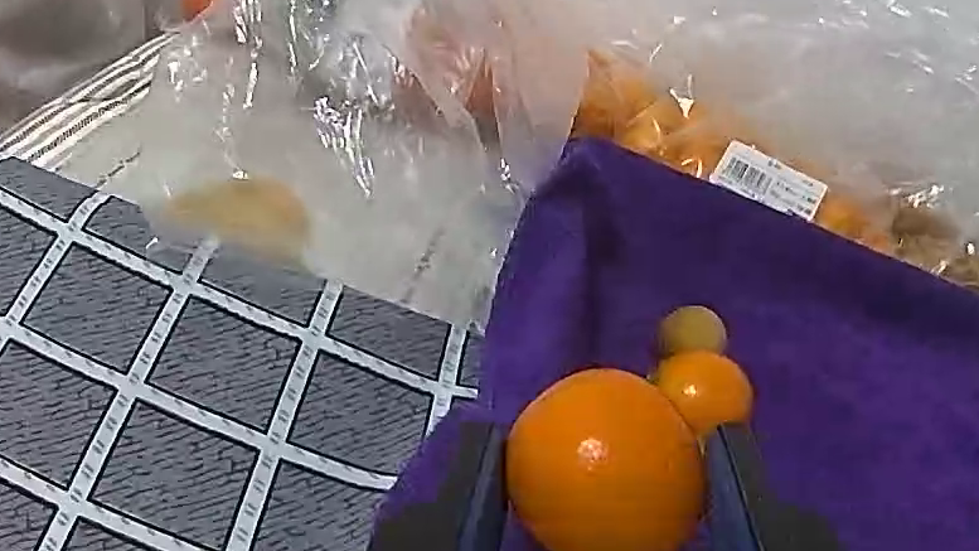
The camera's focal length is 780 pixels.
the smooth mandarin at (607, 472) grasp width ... 0.031 m
